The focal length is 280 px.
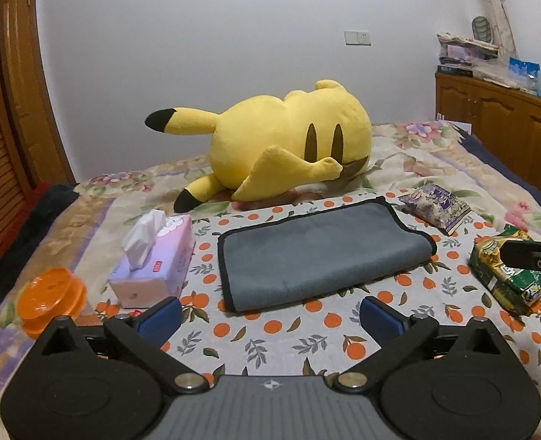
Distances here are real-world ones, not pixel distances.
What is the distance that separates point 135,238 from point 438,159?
2.744ft

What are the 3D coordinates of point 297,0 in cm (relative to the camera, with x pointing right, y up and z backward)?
(15.2, 129.1, -123.5)

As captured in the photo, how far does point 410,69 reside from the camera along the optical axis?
1.484 metres

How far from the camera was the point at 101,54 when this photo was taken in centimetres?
122.5

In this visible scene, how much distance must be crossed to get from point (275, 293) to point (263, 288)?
0.052 feet

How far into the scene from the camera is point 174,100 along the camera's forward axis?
146.8 cm

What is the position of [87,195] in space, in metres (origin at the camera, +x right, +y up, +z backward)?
(-0.565, 0.083, -0.718)

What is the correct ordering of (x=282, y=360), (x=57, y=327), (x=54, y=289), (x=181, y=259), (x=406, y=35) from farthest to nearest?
(x=406, y=35)
(x=181, y=259)
(x=282, y=360)
(x=54, y=289)
(x=57, y=327)

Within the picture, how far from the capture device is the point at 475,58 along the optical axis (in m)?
1.142

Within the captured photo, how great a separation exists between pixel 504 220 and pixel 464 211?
0.129 meters

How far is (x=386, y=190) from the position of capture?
609 millimetres

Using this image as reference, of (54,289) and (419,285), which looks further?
(419,285)

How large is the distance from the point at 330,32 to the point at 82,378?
70.82 inches

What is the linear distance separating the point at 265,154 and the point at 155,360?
0.464m

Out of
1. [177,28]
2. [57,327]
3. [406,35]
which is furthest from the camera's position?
[406,35]

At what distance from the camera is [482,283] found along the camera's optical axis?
0.295 m

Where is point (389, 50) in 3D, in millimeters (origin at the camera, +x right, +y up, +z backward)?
(761, 1107, -1418)

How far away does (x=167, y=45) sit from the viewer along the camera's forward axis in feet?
4.225

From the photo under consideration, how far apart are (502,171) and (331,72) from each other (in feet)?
3.873

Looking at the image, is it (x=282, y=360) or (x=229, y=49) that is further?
(x=229, y=49)

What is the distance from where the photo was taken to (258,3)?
4.030 feet

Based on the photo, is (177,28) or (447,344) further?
(177,28)

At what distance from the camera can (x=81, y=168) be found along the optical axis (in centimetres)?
156.5
